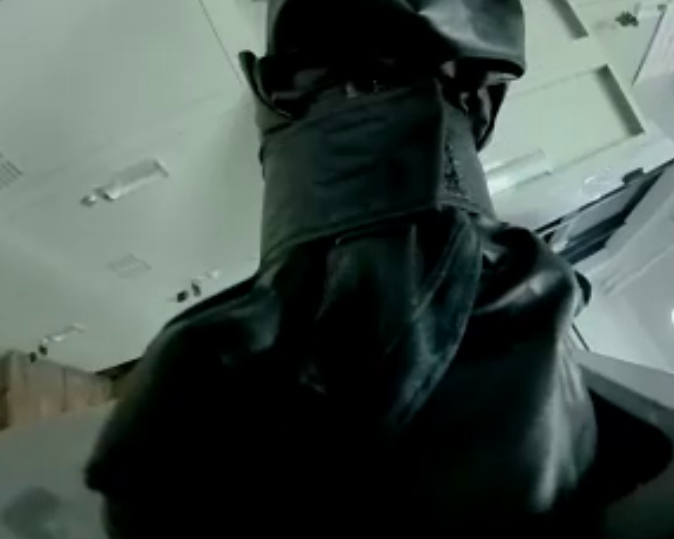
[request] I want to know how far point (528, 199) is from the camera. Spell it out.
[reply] thirty-two centimetres
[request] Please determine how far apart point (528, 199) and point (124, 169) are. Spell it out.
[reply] forty-nine centimetres
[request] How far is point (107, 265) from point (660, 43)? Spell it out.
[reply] one hundred fifteen centimetres
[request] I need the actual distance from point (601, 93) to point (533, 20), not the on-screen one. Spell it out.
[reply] thirteen centimetres
